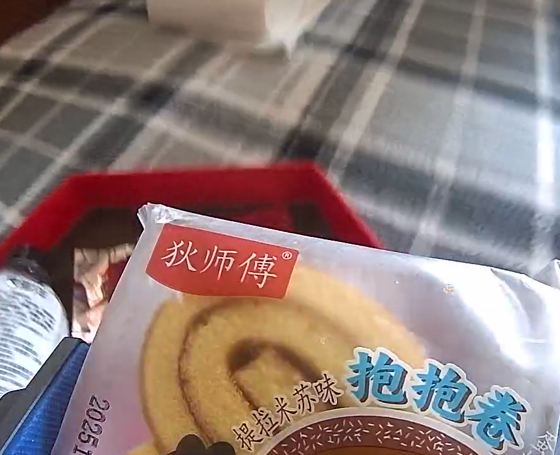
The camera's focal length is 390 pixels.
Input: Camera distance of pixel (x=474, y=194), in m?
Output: About 0.234 meters from the camera.
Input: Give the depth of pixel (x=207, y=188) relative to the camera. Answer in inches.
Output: Approximately 9.3 inches.
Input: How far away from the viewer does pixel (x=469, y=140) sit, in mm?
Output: The camera is 261 millimeters from pixel (x=469, y=140).
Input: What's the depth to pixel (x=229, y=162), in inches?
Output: I'd estimate 10.5 inches.
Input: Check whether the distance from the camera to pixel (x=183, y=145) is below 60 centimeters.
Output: Yes.
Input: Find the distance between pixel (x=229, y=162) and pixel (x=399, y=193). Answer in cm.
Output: I'd say 10.8 centimeters.
